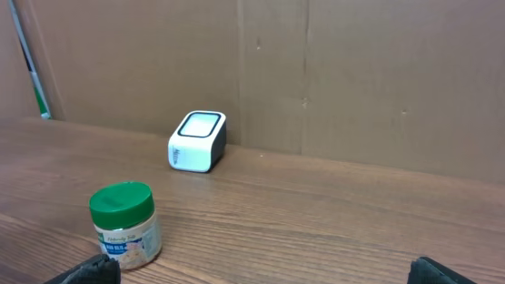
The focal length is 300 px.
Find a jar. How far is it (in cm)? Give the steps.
Location: (122, 205)
Edges: (116, 183), (136, 267)
Span in pixels = √((136 - 116)² + (267 - 183)²) = 86 px
Real span ≈ 9.9 cm
Depth = focal length · real span / span in pixels = 300 · 9.9 / 86 = 34.5 cm
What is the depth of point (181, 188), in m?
0.52
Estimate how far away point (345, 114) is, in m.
0.59
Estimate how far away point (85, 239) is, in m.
0.39
